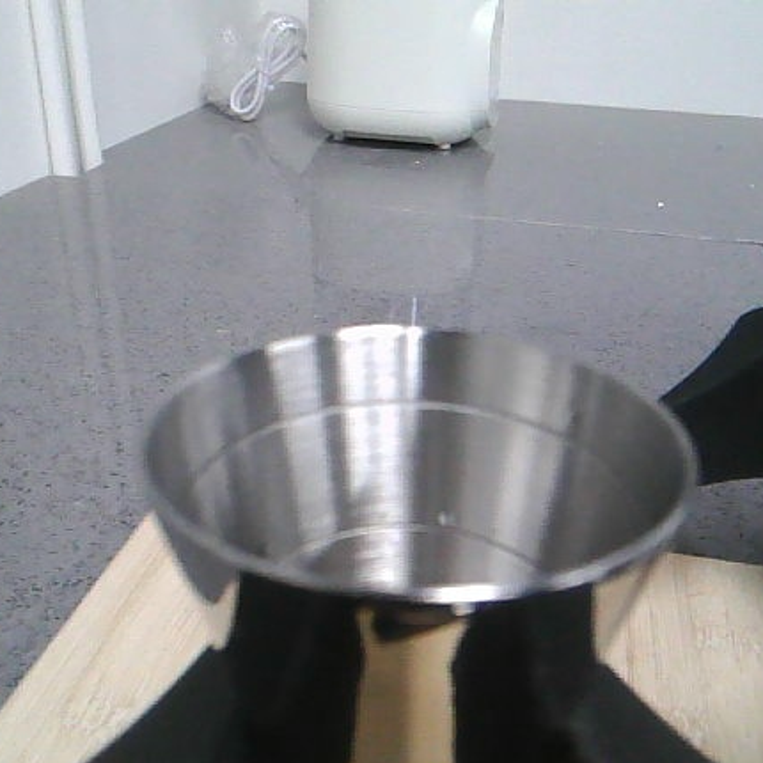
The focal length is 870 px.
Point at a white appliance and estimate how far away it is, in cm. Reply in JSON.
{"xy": [401, 70], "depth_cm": 90.8}
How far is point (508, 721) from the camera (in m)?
0.063
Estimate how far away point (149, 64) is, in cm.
94.8
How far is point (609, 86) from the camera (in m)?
1.242
